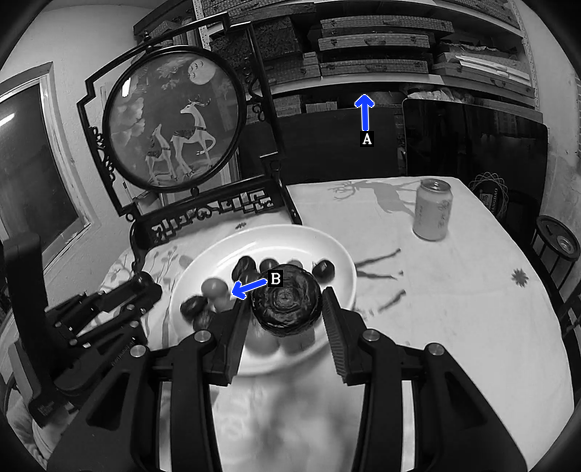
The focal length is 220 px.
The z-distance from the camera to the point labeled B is 31cm.
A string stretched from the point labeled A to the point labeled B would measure 109cm.
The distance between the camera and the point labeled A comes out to 91cm.
